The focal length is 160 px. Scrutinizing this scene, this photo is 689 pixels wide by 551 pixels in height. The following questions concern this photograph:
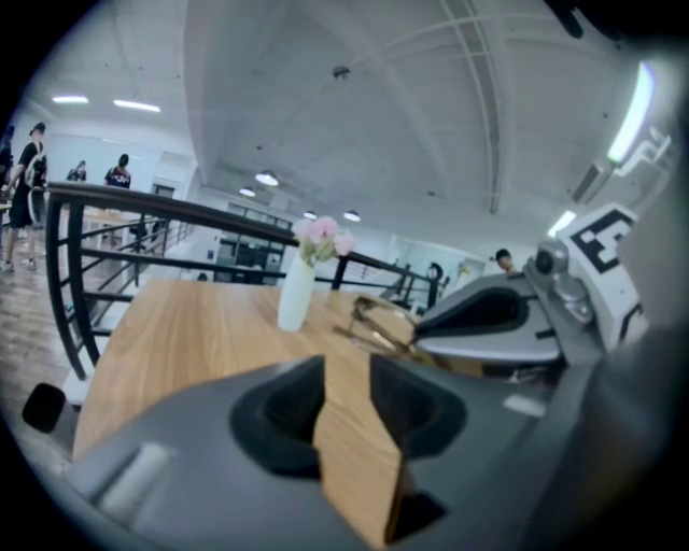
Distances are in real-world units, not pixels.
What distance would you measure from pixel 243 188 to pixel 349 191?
12.330 feet

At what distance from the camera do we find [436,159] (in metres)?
2.87

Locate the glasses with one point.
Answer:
(375, 321)

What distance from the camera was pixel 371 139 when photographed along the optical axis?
2807mm

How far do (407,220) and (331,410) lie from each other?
563.0 cm

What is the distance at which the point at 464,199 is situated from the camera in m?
3.89

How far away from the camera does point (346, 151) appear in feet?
10.90

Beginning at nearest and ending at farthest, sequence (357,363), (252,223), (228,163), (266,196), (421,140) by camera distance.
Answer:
(357,363)
(252,223)
(421,140)
(228,163)
(266,196)

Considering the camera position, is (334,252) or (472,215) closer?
(334,252)

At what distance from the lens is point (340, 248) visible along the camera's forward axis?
1.118ft

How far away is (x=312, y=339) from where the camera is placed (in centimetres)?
39.3

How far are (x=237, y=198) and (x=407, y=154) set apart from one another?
5.83 metres

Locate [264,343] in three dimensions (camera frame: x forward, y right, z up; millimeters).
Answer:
(313, -175, -148)

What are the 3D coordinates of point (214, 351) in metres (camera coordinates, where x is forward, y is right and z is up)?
(0.233, -0.239, -0.140)

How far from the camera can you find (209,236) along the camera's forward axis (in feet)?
15.07

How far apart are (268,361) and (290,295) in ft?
0.52

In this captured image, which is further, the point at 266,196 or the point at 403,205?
the point at 266,196

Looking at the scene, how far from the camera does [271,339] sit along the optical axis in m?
0.34
